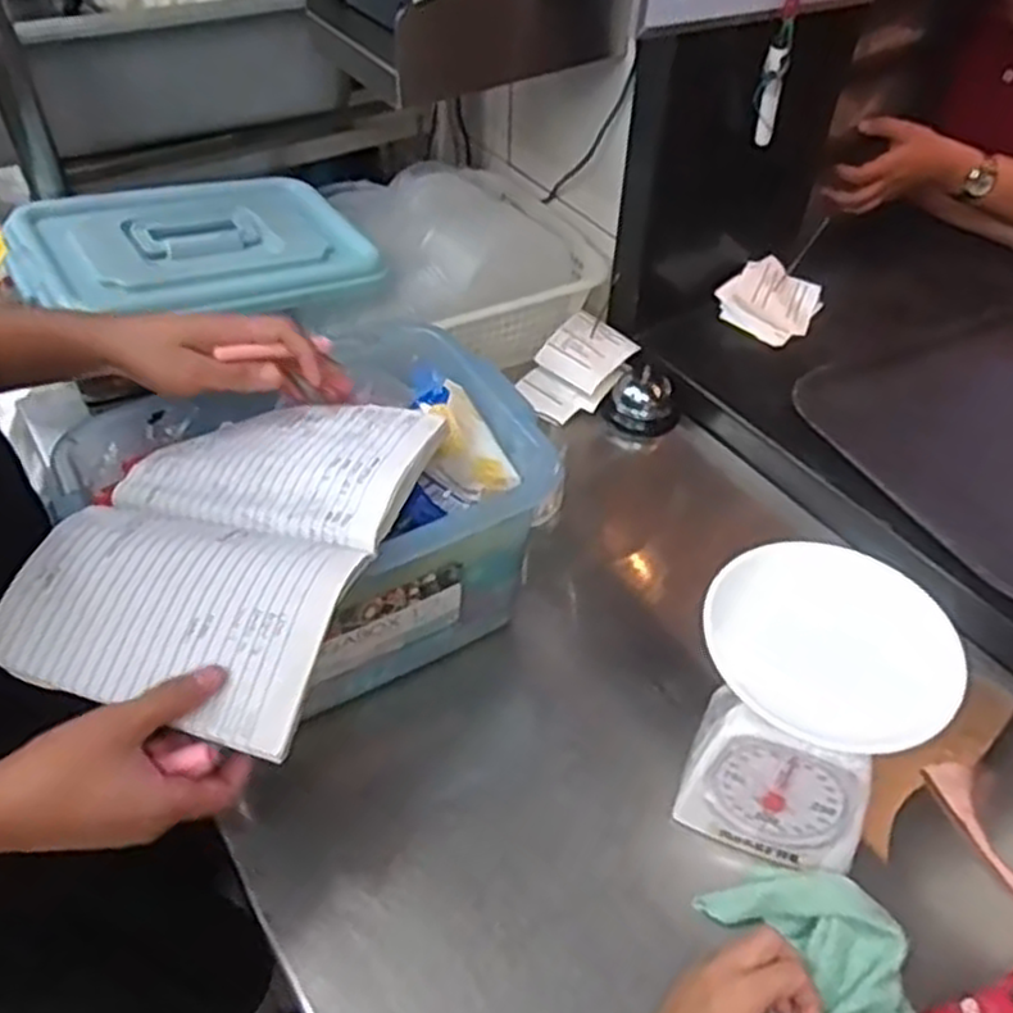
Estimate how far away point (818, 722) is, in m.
0.553
